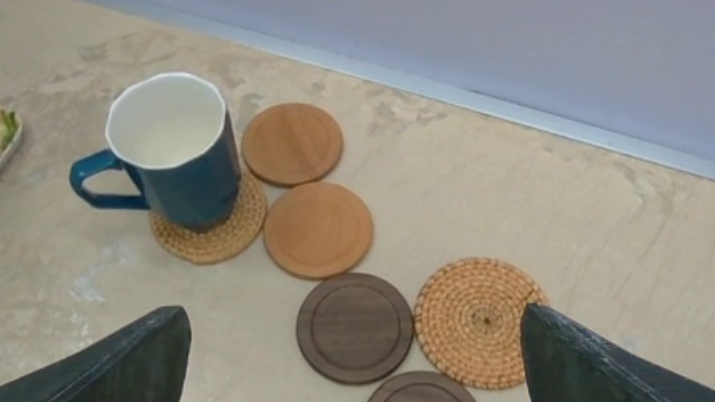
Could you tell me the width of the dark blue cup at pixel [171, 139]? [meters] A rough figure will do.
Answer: 0.09
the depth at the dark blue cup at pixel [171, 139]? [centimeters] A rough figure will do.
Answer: 47
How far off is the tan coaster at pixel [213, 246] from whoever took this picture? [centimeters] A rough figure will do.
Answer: 52
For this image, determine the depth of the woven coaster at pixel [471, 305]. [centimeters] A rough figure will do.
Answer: 49
